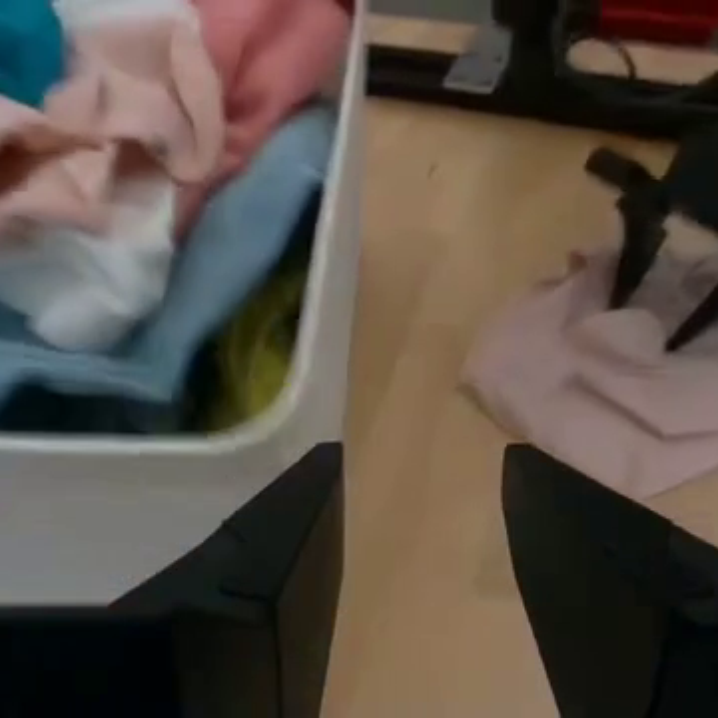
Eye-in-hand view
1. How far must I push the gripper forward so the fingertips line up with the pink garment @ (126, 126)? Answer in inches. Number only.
5.7
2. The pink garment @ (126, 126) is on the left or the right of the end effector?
left
